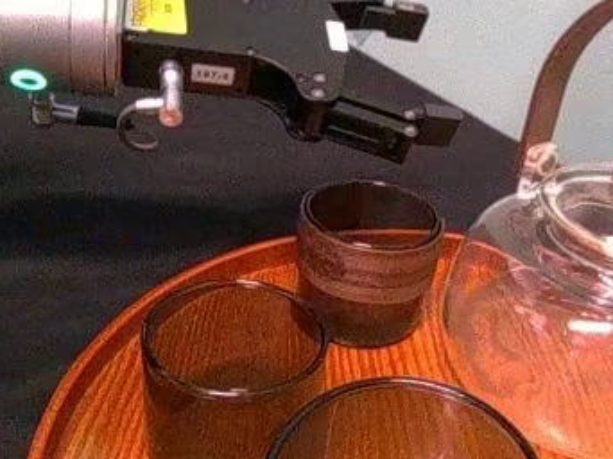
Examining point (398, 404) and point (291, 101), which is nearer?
point (398, 404)

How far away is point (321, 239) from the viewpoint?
33.3 cm

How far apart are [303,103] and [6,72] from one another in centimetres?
12.0

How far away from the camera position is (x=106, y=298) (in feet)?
1.217

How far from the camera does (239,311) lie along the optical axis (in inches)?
11.57

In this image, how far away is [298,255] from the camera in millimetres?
354

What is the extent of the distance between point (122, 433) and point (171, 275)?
12.2 centimetres

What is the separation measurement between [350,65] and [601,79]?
1.000 feet

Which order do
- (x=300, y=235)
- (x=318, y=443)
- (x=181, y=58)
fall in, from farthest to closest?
1. (x=300, y=235)
2. (x=181, y=58)
3. (x=318, y=443)

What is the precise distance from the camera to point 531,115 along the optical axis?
32.3 cm

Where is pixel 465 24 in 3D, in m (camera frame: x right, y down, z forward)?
(0.151, -0.194, 0.673)

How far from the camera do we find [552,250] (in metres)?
0.286

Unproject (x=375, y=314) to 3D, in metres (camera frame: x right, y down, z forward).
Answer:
(0.033, 0.041, 0.337)

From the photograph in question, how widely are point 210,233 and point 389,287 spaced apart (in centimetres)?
14.4

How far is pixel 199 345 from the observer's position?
0.953 ft

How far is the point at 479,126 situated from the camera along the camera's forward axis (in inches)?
25.68

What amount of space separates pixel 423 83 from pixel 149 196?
375 millimetres

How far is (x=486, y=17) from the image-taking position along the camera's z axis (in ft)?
2.121

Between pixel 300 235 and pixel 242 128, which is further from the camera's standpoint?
pixel 242 128

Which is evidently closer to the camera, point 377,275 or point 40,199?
point 377,275

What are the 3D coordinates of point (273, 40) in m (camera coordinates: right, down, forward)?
(-0.014, -0.085, 0.328)

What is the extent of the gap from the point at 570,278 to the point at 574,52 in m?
0.101

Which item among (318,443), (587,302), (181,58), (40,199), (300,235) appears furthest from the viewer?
(40,199)
